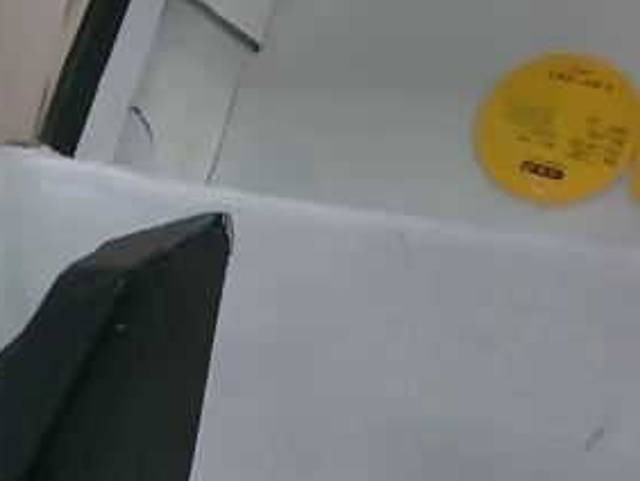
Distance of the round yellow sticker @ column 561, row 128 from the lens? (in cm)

23.0 centimetres

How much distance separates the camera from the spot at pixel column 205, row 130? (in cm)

26.9 centimetres

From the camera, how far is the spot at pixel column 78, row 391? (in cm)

6.9 centimetres

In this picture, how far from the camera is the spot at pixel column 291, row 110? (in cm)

26.5 centimetres

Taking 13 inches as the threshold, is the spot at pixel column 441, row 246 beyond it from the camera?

No

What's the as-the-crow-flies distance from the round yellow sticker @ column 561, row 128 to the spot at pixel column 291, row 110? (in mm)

80 millimetres

